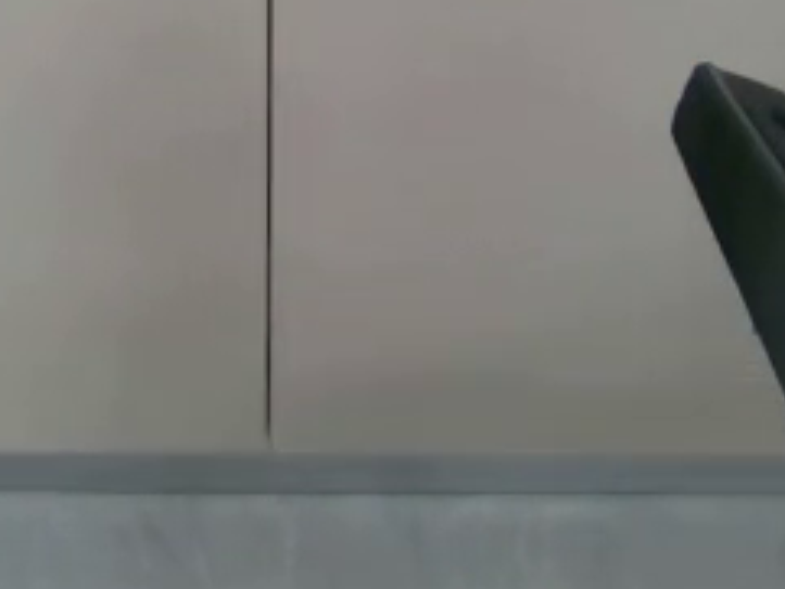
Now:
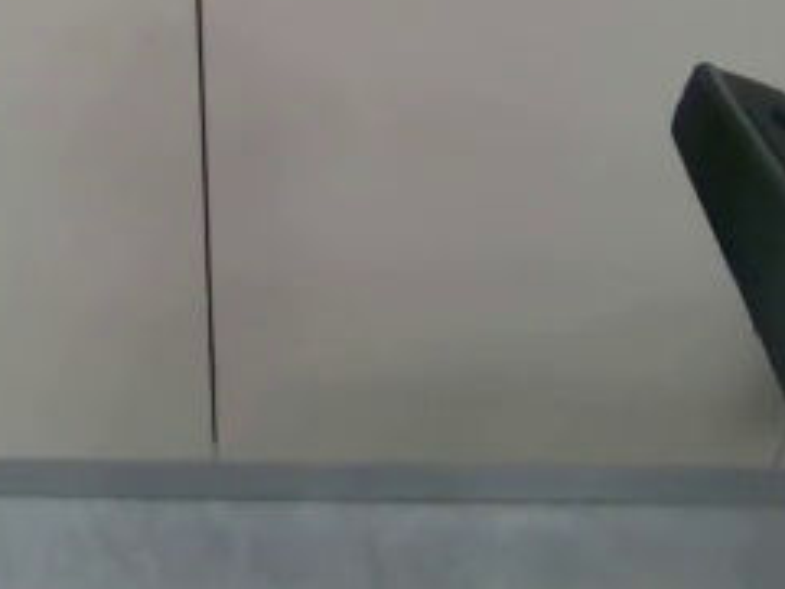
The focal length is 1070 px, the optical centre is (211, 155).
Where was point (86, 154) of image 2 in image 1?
[151, 148]
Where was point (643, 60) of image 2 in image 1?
[705, 52]
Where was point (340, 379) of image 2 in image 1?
[394, 372]
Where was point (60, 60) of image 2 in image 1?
[129, 54]
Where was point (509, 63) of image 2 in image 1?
[574, 56]
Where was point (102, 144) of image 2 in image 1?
[168, 138]
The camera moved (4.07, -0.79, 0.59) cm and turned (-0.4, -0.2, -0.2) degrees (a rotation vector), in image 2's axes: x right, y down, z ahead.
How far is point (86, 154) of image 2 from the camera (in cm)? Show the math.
Same point in image 1: (151, 148)
Lens distortion: small
With the camera's turn undone = (151, 148) rotated by (0.4, 0.2, 0.2) degrees = (155, 140)
Shift in x = 155 - 86 = 69 px
Pixels from centre = 155 - 211 = -56 px
Depth = (focal length × move right - pixels from centre × move ahead) / shift = (1070 × 4.07 - (-56) × 0.59) / 69 = (4354.9 - (-33.04)) / 69 = 4387.94 / 69 = 63.6 cm
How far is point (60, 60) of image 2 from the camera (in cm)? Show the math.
Same point in image 1: (129, 54)
Lens distortion: small
With the camera's turn undone = (129, 54) rotated by (0.4, 0.2, 0.2) degrees = (133, 46)
Shift in x = 133 - 60 = 73 px
Pixels from centre = 133 - 211 = -78 px
Depth = (focal length × move right - pixels from centre × move ahead) / shift = (1070 × 4.07 - (-78) × 0.59) / 73 = (4354.9 - (-46.02)) / 73 = 4400.92 / 73 = 60.3 cm
